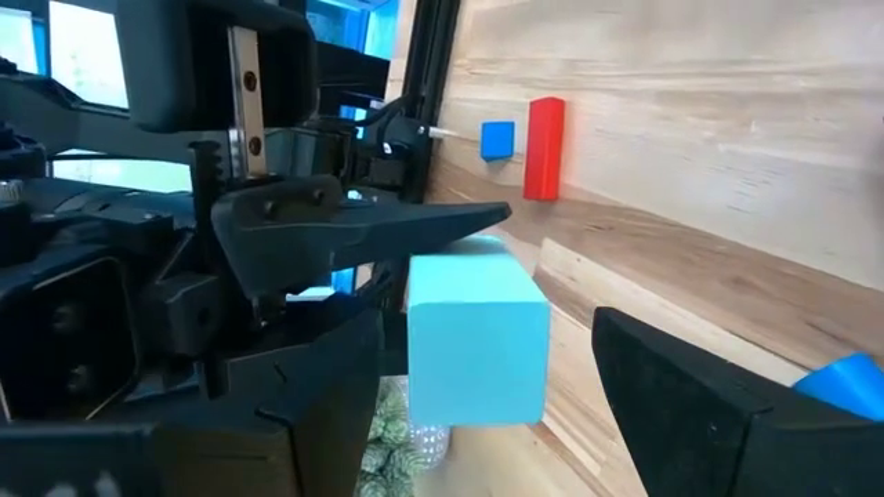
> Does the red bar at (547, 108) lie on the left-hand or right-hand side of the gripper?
right
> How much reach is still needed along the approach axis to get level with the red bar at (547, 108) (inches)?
10.1 inches
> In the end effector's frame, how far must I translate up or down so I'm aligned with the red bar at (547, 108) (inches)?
up: 1.5 inches
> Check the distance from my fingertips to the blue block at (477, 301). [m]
0.017 meters
